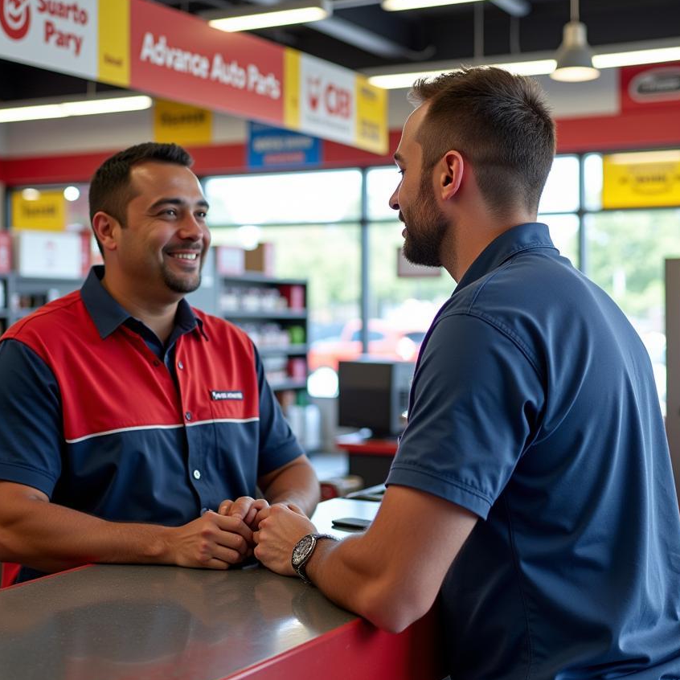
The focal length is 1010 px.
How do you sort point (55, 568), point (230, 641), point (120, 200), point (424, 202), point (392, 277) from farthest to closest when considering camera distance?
point (392, 277)
point (120, 200)
point (55, 568)
point (424, 202)
point (230, 641)

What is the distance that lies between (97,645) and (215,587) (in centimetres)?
33

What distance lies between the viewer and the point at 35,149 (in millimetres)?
14093

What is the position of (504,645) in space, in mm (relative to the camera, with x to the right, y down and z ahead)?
(229, 426, 1398)

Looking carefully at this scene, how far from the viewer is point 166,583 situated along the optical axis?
5.44ft

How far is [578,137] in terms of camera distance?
1061cm

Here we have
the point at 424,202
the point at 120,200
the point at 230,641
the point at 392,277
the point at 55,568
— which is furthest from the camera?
the point at 392,277

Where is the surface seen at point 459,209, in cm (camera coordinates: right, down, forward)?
(18, -20, 154)

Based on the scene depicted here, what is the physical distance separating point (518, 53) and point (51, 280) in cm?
527

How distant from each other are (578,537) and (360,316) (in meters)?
11.2

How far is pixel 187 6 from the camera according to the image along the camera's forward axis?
10.4 meters

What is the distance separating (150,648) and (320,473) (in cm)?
960

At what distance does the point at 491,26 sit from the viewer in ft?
35.5

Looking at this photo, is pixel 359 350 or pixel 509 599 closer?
pixel 509 599

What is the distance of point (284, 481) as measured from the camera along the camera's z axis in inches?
98.7

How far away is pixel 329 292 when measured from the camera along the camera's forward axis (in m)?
12.9

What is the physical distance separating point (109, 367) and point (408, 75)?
6.95m

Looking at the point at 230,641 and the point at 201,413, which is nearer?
the point at 230,641

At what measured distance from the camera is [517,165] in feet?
5.03

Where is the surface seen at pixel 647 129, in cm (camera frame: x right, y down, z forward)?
(311, -212, 1028)

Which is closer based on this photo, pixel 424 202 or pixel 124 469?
pixel 424 202

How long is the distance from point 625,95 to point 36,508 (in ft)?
31.4

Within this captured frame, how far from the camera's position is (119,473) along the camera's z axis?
2128 millimetres
